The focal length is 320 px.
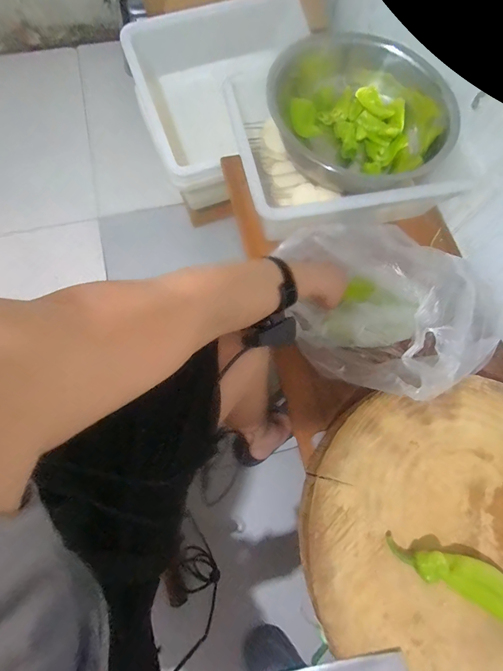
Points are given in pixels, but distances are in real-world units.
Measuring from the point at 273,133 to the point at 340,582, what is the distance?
2.449ft

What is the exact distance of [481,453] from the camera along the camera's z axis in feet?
1.554

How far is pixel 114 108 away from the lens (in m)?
1.156

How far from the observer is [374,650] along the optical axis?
388mm

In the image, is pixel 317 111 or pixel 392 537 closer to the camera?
pixel 392 537

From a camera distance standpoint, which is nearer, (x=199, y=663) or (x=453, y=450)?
(x=453, y=450)

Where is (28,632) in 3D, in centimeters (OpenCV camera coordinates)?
(-12.1, 16.1, 17.5)

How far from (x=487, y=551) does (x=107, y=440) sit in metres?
0.514

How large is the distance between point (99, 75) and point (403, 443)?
151.7 cm

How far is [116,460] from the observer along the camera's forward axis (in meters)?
0.375

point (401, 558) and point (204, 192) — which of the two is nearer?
point (401, 558)

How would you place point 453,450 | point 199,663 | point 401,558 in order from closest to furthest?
point 401,558
point 453,450
point 199,663

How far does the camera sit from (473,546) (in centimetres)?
43.3

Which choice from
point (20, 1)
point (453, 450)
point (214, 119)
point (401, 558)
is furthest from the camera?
point (20, 1)

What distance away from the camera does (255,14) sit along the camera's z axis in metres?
0.729

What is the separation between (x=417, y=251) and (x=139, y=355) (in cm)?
45.6

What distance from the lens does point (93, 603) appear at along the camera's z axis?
303 mm

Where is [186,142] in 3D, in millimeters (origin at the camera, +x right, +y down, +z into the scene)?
(-176, -521, 874)

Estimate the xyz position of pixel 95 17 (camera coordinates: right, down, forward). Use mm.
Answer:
(-578, -1174, 1195)

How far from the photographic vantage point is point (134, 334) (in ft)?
0.692

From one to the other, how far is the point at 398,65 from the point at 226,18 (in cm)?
44.0

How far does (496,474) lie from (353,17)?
1.048 m

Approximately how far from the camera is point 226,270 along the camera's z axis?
0.296 meters
